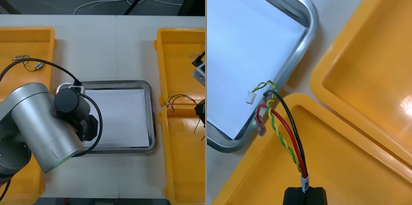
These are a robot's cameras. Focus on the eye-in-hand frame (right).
The surface at [336, 200] and the tray at [305, 38] sit about twenty-seven centimetres from each other.
The 3D distance between the surface at [270, 62] and the surface at [304, 111] comes to ten centimetres.
The depth of the tray at [305, 38] is twenty-four centimetres.
